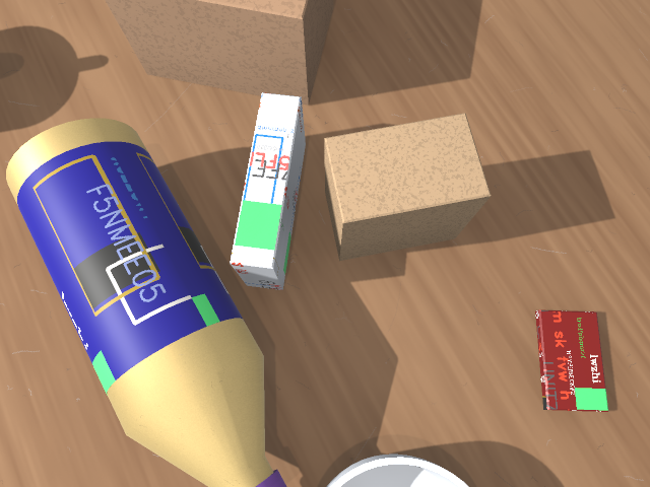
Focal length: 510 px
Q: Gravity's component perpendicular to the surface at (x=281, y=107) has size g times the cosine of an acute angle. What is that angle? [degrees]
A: About 0°
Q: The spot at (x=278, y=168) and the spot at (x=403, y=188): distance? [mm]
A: About 62mm
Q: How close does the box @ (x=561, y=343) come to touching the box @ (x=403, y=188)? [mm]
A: About 59mm
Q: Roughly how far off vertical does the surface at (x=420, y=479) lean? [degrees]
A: About 90°
